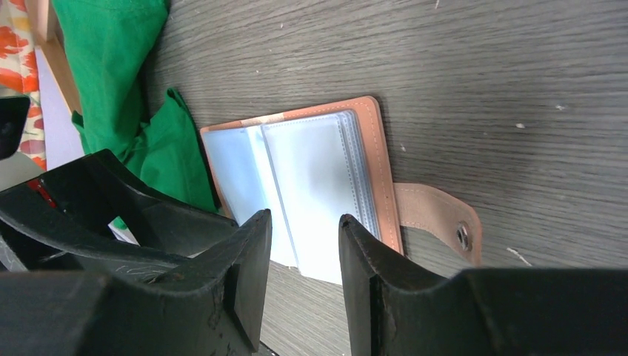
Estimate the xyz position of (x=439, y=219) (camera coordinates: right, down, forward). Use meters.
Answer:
(0.056, 0.016, 0.138)

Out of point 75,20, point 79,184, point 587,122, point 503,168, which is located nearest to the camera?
point 587,122

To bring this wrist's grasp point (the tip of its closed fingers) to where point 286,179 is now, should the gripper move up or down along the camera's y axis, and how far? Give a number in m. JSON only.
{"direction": "up", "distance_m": 0.020}

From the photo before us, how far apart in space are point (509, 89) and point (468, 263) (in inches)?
2.86

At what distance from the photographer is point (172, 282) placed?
6.9 centimetres

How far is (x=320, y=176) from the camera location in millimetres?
170

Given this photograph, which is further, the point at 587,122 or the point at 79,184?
the point at 79,184

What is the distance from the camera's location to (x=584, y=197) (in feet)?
0.333

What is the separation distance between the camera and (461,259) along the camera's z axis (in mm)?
139

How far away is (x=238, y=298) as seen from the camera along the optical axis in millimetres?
82

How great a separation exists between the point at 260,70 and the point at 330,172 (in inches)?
2.91

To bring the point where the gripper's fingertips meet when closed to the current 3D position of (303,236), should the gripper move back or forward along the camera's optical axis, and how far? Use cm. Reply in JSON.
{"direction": "forward", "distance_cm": 4.5}

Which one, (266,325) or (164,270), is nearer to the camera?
(164,270)

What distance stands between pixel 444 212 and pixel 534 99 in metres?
0.053

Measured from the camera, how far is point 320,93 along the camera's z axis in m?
0.161

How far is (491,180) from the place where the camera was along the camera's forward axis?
0.391 feet

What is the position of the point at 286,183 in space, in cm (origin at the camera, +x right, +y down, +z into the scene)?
(-1.4, 0.1, 18.8)

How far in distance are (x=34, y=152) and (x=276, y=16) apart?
1.228 ft

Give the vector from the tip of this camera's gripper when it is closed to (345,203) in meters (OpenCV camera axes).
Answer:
(0.021, -0.007, 0.016)

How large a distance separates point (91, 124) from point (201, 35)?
15.3 centimetres

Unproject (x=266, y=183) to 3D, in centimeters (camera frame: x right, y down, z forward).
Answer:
(-2.8, 0.1, 20.3)

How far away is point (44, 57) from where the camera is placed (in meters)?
0.421

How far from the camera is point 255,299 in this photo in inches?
4.16

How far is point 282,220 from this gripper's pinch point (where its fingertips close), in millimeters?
57

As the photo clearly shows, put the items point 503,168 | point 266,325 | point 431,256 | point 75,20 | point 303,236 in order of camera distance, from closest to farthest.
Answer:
point 503,168
point 431,256
point 303,236
point 75,20
point 266,325

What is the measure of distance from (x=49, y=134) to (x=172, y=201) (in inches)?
12.05

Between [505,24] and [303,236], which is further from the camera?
[303,236]
